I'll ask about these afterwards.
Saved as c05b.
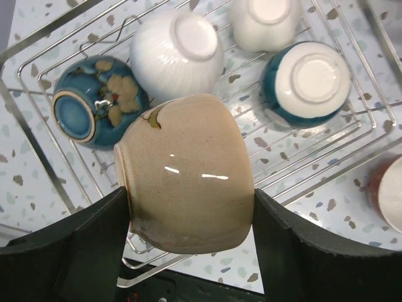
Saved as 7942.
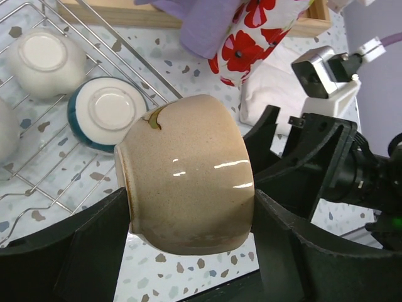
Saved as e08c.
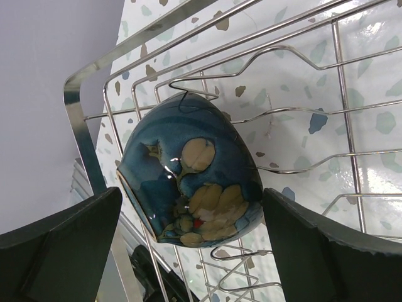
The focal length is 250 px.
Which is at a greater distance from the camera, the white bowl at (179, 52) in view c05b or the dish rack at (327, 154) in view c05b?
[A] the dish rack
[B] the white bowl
A
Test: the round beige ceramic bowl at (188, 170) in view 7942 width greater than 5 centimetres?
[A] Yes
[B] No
A
